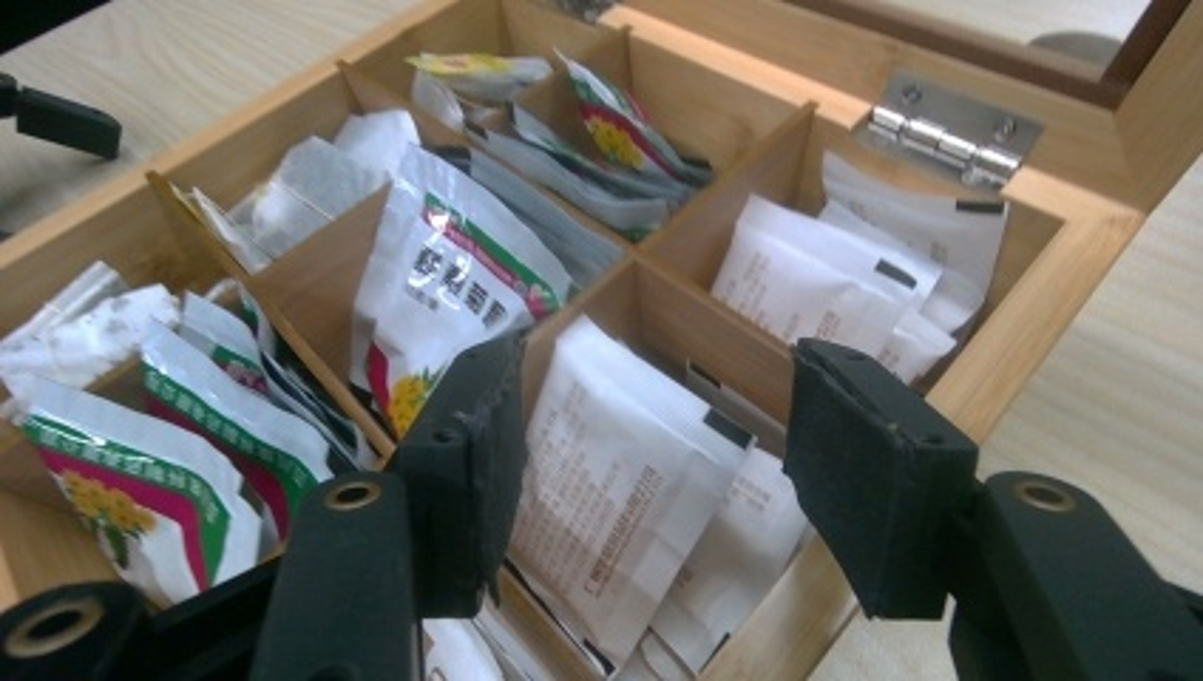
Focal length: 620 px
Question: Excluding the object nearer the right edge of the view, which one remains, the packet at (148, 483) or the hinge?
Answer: The packet

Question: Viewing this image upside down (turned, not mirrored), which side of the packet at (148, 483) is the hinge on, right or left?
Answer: Left

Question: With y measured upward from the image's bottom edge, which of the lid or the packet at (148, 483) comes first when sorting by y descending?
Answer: The lid

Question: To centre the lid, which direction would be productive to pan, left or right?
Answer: Right

